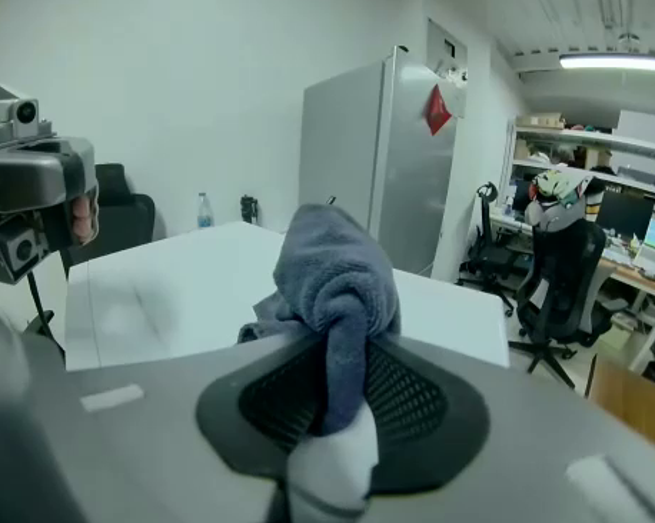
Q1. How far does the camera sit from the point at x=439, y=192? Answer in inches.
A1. Its depth is about 33.2 in.

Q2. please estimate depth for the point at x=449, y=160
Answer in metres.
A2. It's roughly 0.808 m from the lens.

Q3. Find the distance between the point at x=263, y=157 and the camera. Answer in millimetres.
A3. 987 mm from the camera.

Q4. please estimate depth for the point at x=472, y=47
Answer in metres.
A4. The point at x=472, y=47 sits about 0.913 m away.

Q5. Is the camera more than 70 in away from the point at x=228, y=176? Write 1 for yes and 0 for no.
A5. 0

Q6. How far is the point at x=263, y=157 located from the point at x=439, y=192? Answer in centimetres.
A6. I'd say 86.5 cm.

